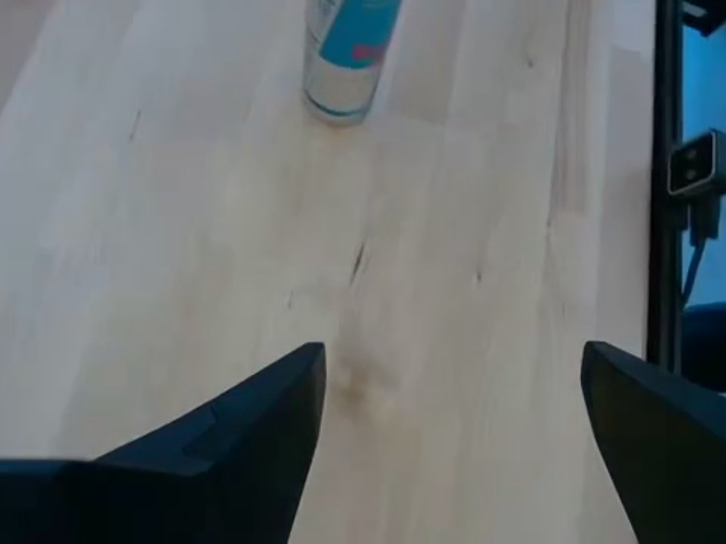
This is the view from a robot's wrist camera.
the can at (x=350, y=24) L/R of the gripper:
left
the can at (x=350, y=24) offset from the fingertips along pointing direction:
8.1 in
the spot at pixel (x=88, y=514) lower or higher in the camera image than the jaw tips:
lower
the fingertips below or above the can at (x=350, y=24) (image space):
below
